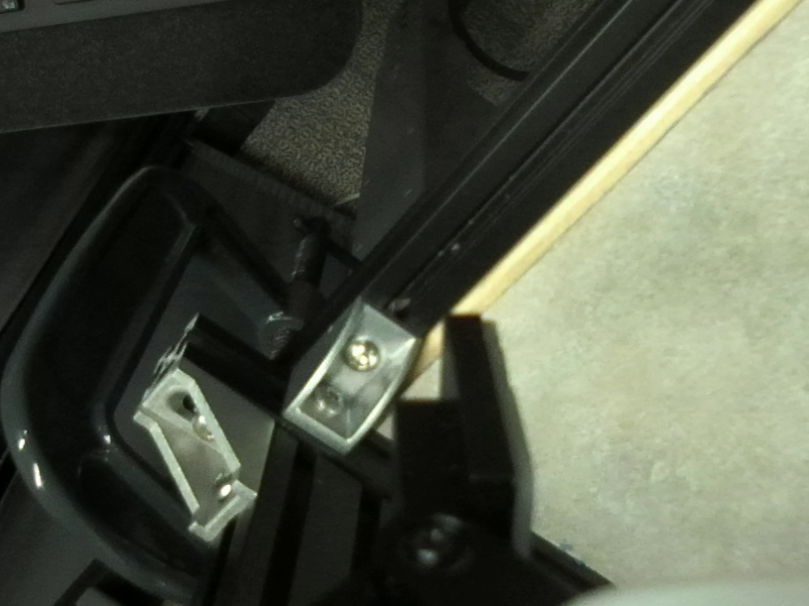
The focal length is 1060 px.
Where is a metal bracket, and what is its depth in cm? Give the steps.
Position in the image: (355, 368)
Edge pixels: (308, 435), (392, 319)
Apparent size = √((392 − 308)² + (435 − 319)²) = 143 px
Real size ≈ 3.5 cm
Distance from the camera = focal length × real size / apparent size = 1060 × 3.5 / 143 = 25.9 cm
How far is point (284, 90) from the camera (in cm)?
41.0
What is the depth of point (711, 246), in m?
0.24
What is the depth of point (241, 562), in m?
0.22
